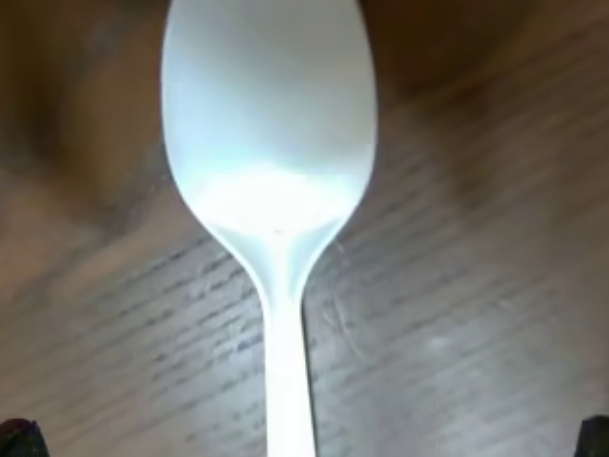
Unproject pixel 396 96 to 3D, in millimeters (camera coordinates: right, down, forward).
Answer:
(16, -23, 110)

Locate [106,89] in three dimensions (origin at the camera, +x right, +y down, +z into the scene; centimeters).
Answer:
(-3.5, -2.4, 11.0)

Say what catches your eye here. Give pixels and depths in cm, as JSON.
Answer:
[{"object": "flat white plastic spoon", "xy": [266, 110], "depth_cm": 10.9}]

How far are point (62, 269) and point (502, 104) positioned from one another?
0.09 meters

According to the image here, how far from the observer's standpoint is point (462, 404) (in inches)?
5.42

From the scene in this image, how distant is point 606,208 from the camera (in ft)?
0.39

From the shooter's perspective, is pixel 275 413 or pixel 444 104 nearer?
pixel 444 104

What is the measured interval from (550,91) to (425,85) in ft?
0.07

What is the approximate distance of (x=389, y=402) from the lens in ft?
0.45

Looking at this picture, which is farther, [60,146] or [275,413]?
[275,413]

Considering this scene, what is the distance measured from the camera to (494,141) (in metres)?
0.11

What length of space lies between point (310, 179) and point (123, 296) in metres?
0.05

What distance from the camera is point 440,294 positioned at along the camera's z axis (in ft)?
0.41

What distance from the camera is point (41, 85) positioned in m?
0.11

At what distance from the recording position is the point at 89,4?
4.10 inches

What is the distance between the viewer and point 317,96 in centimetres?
10.9

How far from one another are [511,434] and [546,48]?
85mm

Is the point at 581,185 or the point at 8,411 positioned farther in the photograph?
the point at 8,411
